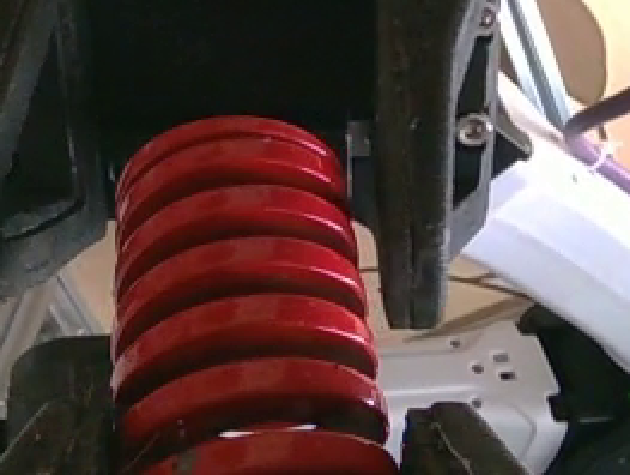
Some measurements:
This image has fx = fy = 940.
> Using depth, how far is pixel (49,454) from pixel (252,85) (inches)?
approximately 4.1 in
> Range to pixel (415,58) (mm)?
approximately 126 mm
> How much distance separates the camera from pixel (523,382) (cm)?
approximately 44.3 cm
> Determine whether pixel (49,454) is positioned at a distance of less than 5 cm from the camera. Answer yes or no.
no
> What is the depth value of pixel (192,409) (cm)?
approximately 9.0 cm
